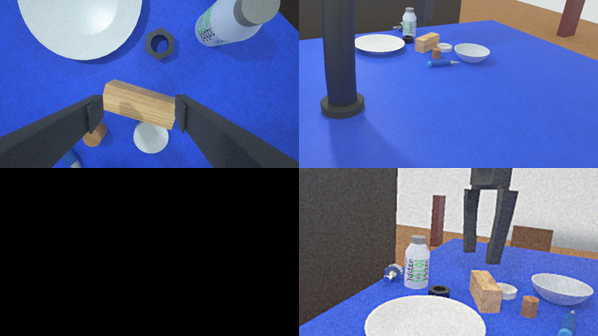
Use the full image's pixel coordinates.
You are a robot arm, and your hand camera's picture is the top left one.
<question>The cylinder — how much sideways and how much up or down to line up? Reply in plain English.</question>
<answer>Correction is 0.07 meters left and 0.07 meters down.</answer>
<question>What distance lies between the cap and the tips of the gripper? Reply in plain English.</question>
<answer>About 0.11 meters from the cap.</answer>
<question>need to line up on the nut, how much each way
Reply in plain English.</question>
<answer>You'd go 0.03 meters right and 0.08 meters up.</answer>
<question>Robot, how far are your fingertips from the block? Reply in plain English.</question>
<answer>0.04 meters away.</answer>
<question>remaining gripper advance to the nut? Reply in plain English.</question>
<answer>0.07 meters forward.</answer>
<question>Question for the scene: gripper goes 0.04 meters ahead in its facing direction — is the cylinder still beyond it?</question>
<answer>yes</answer>
